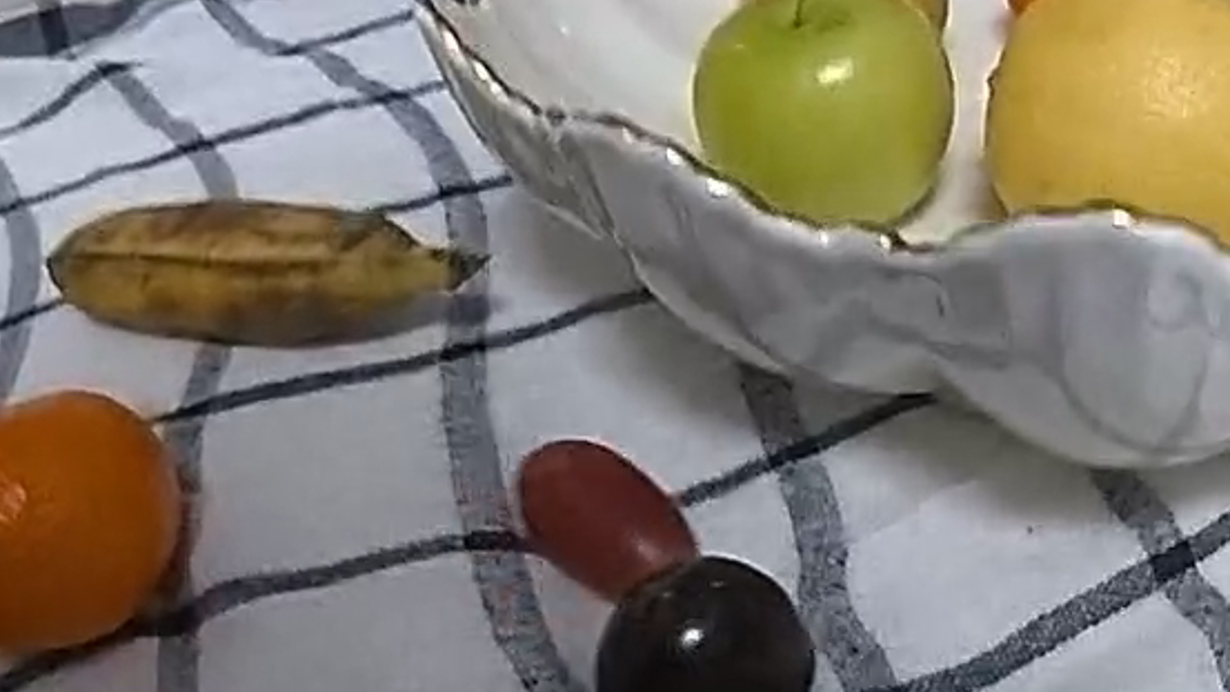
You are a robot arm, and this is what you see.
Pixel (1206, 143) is 43 mm above the counter.
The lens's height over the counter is 150 mm.
